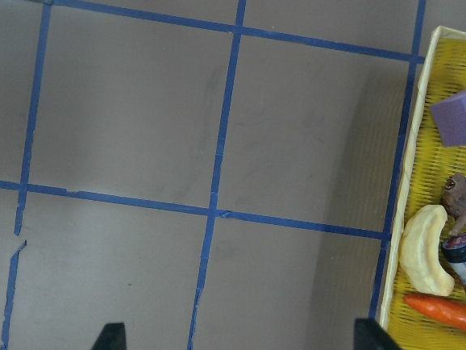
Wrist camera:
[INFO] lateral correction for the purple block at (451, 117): right
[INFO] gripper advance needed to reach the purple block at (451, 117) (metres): 0.308
